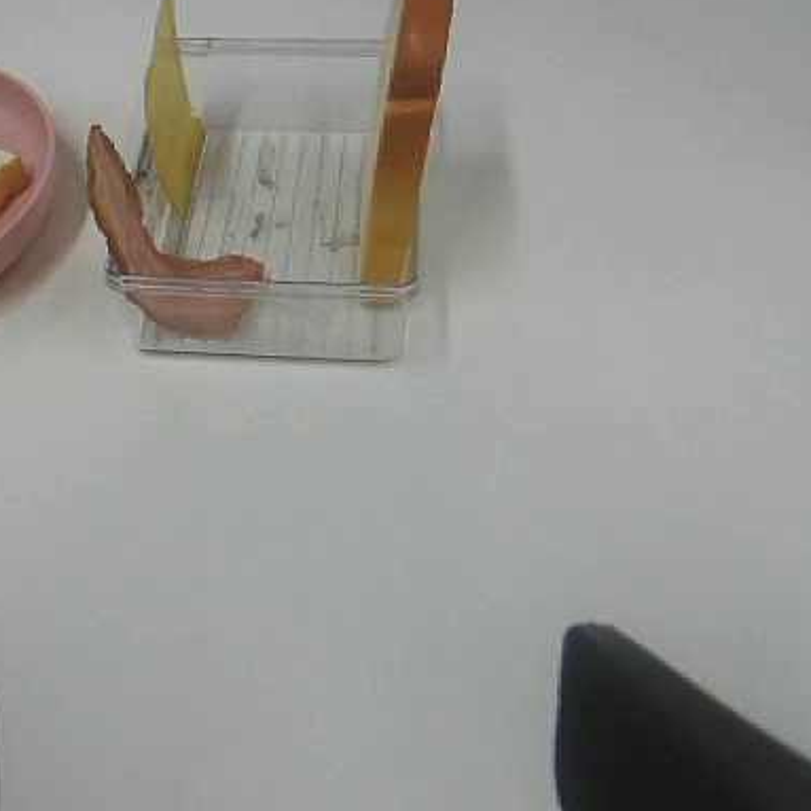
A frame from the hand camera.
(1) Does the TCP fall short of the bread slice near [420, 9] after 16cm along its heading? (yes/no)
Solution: Yes.
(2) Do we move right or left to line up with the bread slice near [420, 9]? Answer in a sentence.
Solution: I'm going with right.
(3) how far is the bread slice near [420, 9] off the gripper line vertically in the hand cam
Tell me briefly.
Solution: Estimate: 7.9cm up.
